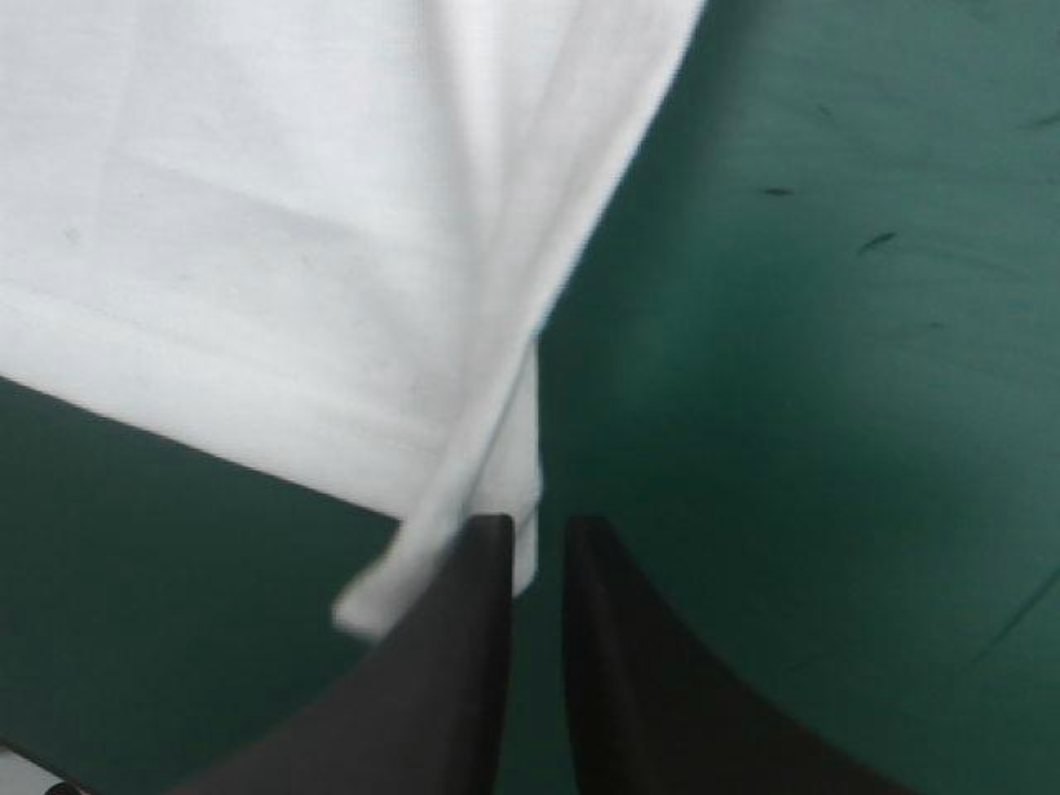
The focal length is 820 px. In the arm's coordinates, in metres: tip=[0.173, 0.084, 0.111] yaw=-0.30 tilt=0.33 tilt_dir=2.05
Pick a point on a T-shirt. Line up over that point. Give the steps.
T-shirt: pixel (295, 224)
Spot straight below the gripper: (577, 507)
Error right in the image ≈ -0.056 m
Error up in the image ≈ 0.052 m
Image right, in the arm's axes = (cos(yaw), sin(yaw)) = (cos(-0.30), sin(-0.30)) = (0.955, -0.296)
Image up, in the arm's axes = (-sin(yaw), cos(yaw)) = (0.296, 0.955)
Move = error right × image right + error up × image up = -0.056 × (0.955, -0.296) + 0.052 × (0.296, 0.955) = (-0.038, 0.066) m
Goal = tip + move = (0.173, 0.084) + (-0.038, 0.066) = (0.135, 0.150) m
Distance to move = √((-0.038)² + 0.066²) = 0.076 m
Already lined up (within 0.02 m)? 0.076 ≥ 0.02, so no
